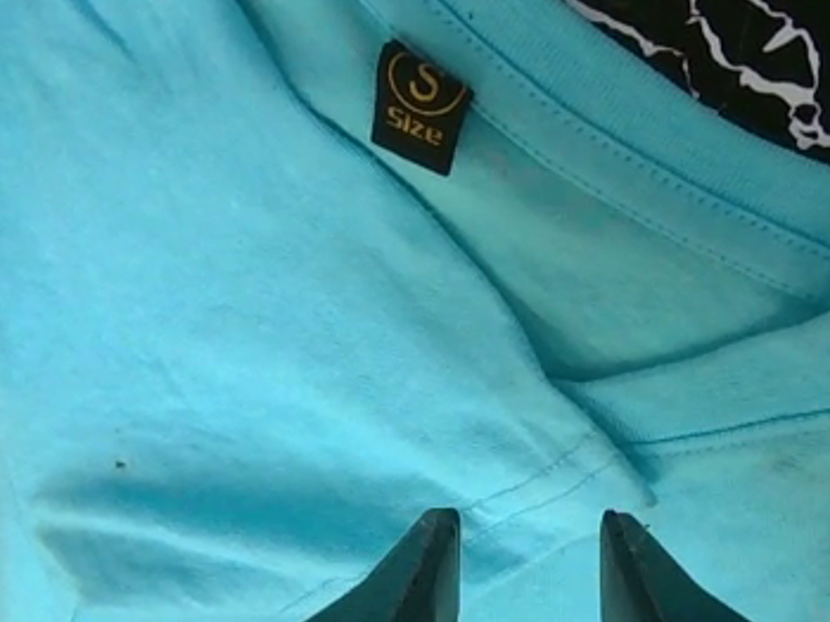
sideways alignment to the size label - left 17 millimeters
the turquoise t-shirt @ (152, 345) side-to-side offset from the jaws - left 84 millimeters
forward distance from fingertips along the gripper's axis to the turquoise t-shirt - 64 millimeters
